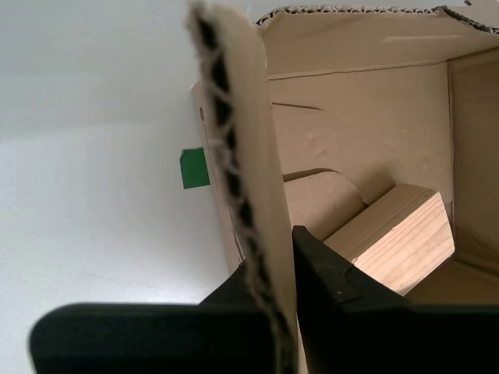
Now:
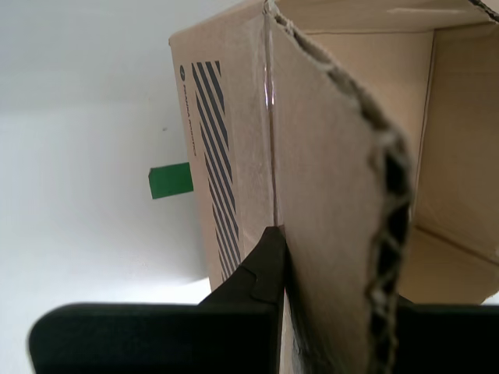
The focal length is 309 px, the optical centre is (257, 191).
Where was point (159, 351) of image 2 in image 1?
on the gripper
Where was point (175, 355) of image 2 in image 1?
on the gripper
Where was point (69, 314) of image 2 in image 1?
on the gripper
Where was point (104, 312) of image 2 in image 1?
on the gripper
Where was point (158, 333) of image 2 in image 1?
on the gripper
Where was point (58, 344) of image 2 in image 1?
on the gripper
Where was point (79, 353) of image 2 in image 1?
on the gripper
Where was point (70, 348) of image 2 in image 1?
on the gripper
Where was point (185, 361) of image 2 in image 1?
on the gripper
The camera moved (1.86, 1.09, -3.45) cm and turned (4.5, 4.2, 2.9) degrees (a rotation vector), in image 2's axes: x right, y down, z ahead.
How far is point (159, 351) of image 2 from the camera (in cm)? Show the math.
In image 1: it moves with the camera, so can't triangulate
Estimated depth ≈ 3.6 cm
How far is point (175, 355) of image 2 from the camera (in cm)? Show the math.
In image 1: it moves with the camera, so can't triangulate
Estimated depth ≈ 3.6 cm
